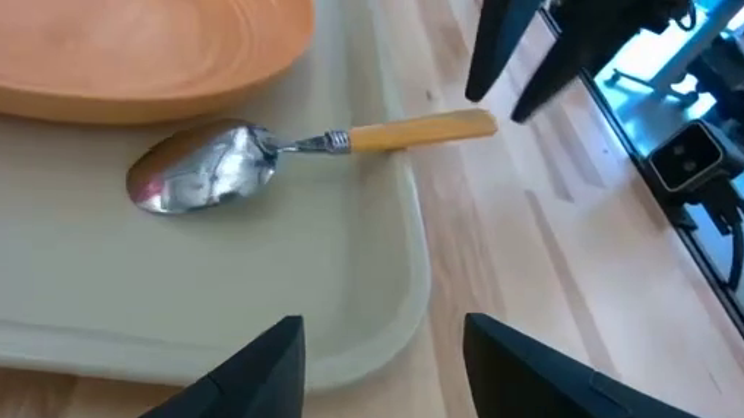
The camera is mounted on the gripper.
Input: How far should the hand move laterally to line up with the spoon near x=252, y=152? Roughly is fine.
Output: 5 cm to the left.
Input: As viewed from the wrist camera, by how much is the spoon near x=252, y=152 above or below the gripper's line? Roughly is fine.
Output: It's 3 cm up.
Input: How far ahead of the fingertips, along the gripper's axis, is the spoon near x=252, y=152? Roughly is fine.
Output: 11 cm.
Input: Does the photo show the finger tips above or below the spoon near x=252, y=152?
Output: In the photo, the finger tips are below the spoon near x=252, y=152.
